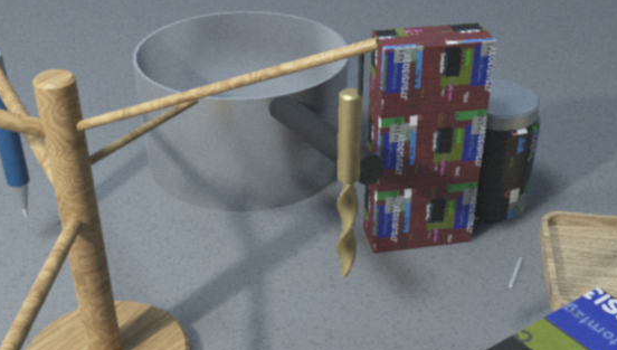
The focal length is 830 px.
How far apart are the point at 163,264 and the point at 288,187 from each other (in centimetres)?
13.7

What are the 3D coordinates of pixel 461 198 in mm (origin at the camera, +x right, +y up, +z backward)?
(127, -20, -692)

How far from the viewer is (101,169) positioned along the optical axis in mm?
822

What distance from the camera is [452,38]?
0.623m

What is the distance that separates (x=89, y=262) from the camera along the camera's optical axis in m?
0.529

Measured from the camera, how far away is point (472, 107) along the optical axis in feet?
2.123

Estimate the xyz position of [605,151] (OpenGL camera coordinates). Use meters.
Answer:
(0.303, 0.024, -0.851)

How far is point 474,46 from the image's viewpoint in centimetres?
61.9

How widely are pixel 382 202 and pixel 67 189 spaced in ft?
0.894

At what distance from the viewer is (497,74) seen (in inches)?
39.62

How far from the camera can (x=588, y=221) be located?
2.393 feet

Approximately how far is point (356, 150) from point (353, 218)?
43mm

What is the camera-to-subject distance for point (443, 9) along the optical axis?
3.897 feet

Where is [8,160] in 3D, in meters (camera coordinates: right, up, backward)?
(-0.238, 0.011, -0.664)

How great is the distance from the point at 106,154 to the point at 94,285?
0.286ft

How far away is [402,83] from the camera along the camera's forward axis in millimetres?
624
